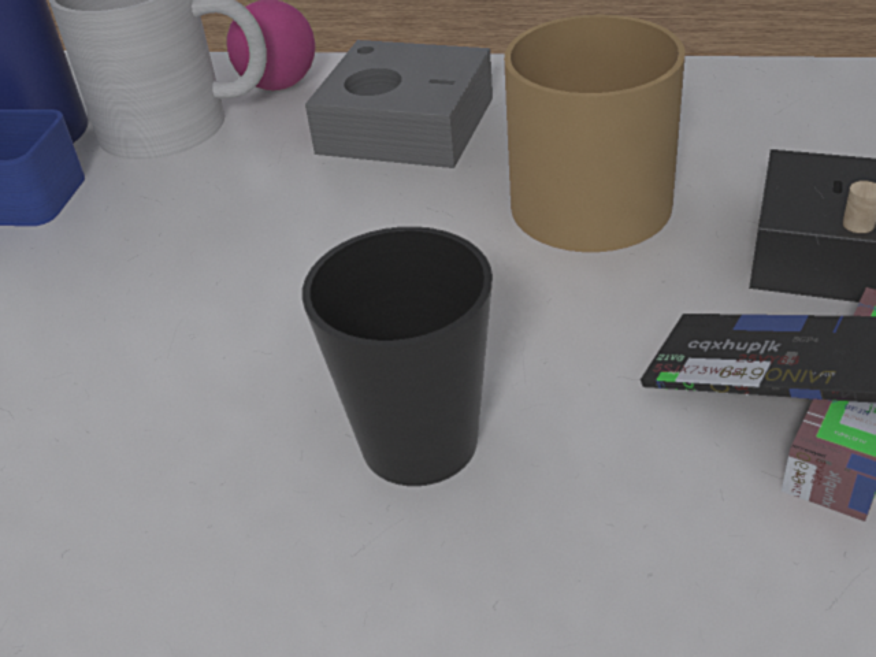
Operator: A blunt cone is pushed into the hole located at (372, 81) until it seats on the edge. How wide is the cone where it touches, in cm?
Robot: 3.4
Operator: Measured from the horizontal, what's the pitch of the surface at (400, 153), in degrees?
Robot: 90
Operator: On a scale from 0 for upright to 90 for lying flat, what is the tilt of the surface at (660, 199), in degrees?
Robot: 0
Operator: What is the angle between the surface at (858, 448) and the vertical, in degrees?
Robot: 90
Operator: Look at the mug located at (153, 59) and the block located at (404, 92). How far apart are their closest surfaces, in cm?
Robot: 4.1
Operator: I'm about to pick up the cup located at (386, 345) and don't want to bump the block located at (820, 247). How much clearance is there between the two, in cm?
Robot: 14.7
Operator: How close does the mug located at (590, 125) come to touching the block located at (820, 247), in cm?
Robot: 4.4
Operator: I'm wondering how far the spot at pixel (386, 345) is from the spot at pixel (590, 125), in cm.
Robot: 17.8
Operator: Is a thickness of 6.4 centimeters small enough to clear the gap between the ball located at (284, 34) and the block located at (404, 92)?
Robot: no
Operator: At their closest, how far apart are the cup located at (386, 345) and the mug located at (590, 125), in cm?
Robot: 10.9
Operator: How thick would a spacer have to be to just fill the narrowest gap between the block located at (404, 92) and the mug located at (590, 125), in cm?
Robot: 4.3
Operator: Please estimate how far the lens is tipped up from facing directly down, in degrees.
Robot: 49
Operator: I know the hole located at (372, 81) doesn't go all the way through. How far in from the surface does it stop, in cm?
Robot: 1.2
